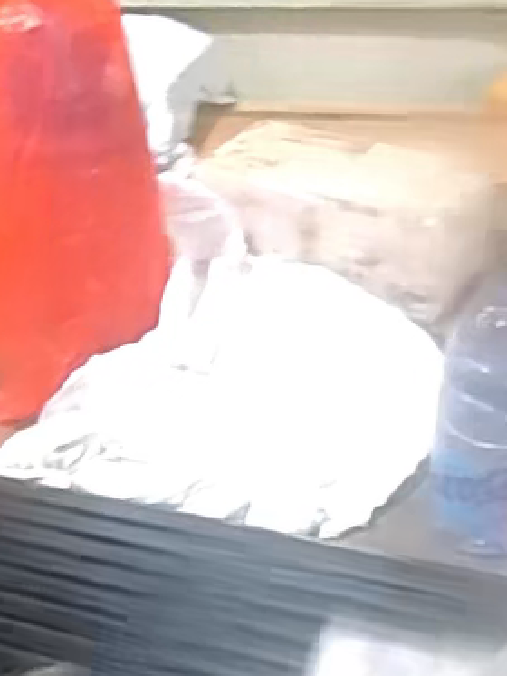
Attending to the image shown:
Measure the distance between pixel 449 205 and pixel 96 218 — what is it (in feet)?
0.976

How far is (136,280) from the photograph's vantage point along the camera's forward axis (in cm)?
67.3

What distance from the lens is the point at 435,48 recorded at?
47.35 inches

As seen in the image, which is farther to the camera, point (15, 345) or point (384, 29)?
point (384, 29)

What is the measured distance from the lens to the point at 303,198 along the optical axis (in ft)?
2.668

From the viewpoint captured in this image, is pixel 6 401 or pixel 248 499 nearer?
pixel 248 499

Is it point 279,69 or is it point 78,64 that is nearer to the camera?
point 78,64

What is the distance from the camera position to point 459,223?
2.609ft

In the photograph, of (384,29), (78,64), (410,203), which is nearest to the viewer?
(78,64)

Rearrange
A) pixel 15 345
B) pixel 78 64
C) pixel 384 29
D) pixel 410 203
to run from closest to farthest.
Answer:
pixel 78 64 < pixel 15 345 < pixel 410 203 < pixel 384 29

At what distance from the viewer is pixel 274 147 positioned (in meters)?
0.864

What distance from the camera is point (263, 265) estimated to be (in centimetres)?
82.3

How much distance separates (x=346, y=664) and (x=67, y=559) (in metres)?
0.240

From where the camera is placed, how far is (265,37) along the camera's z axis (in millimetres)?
1182

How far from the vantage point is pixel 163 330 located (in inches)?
27.32

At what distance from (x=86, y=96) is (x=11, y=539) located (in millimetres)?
271

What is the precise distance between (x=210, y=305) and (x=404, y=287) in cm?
16.5

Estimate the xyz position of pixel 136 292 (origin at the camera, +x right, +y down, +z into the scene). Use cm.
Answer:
(-8.0, -3.1, 67.6)

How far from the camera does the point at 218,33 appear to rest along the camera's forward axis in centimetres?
116.6

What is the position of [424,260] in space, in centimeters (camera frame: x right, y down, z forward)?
(12.7, -5.9, 76.9)

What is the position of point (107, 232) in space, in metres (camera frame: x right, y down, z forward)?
(-0.095, -0.068, 0.644)

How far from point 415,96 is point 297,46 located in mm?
157

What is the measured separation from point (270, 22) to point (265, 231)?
0.436 metres
